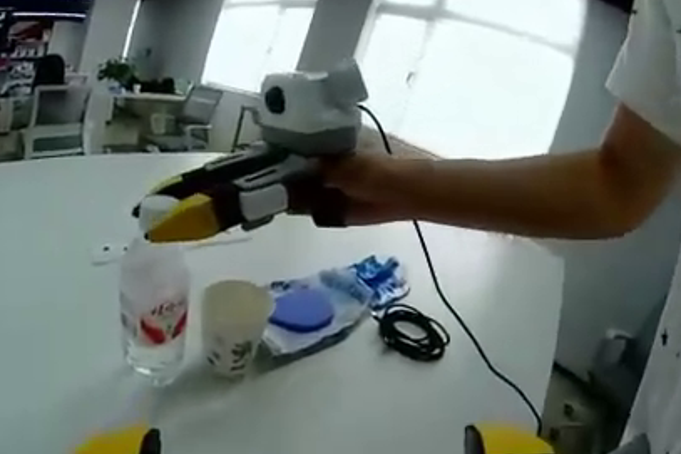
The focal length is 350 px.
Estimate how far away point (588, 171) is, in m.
0.218
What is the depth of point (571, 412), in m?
1.573
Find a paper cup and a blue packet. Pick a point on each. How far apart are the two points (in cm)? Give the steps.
Paper cup: pixel (235, 327), depth ≈ 30.7 cm
Blue packet: pixel (312, 312), depth ≈ 46.3 cm
Difference in the image plane ≈ 6.8 cm
Depth difference = 46.3 - 30.7 = 15.6 cm
Distance = sqrt(difference in the image plane^2 + depth difference^2) = sqrt(6.8^2 + 15.6^2) = 17.0 cm
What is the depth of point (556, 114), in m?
1.762
